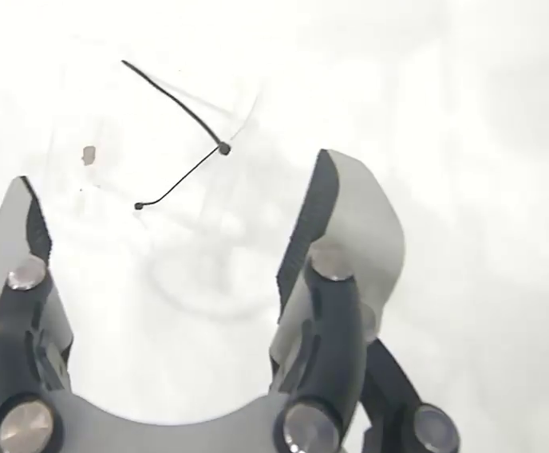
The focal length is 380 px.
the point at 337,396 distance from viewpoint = 7.3 cm
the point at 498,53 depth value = 16.9 cm
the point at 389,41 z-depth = 17.4 cm
